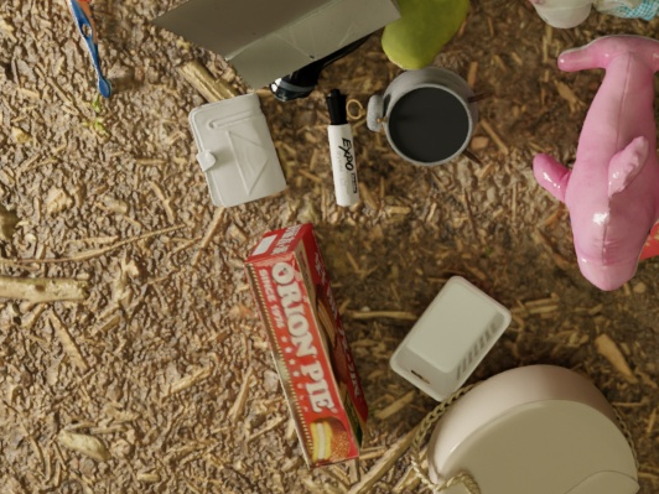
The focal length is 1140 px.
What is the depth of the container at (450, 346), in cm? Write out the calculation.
Edge pixels: (485, 293), (414, 386)
True size across the view ≈ 12.8 cm
Apparent size = √((485 - 414)² + (386 - 293)²) = 117 px
Depth = focal length · true size / apparent size = 1140 · 12.8 / 117 = 124.7 cm
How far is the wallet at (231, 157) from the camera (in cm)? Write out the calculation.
Edge pixels: (219, 100), (251, 201)
True size across the view ≈ 11.4 cm
Apparent size = √((251 - 219)² + (201 - 100)²) = 106 px
Depth = focal length · true size / apparent size = 1140 · 11.4 / 106 = 122.6 cm
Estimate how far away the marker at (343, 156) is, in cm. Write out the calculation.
Edge pixels: (335, 89), (348, 208)
True size across the view ≈ 12.9 cm
Apparent size = √((348 - 335)² + (208 - 89)²) = 120 px
Depth = focal length · true size / apparent size = 1140 · 12.9 / 120 = 122.5 cm
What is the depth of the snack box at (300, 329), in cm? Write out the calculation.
Edge pixels: (273, 230), (343, 461)
True size across the view ≈ 25.9 cm
Apparent size = √((343 - 273)² + (461 - 230)²) = 241 px
Depth = focal length · true size / apparent size = 1140 · 25.9 / 241 = 122.5 cm
